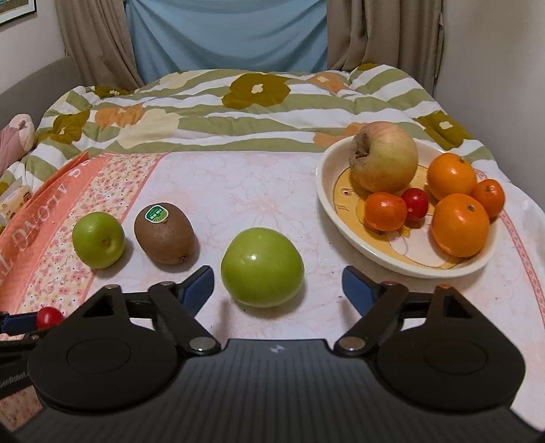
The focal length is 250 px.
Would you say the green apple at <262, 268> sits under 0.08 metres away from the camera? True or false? False.
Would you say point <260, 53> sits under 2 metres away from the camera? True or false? True.
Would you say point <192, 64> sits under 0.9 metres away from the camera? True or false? False.
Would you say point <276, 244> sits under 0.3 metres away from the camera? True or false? True.
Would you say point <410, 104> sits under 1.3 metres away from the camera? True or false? True.
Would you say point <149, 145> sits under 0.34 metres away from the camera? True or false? False.
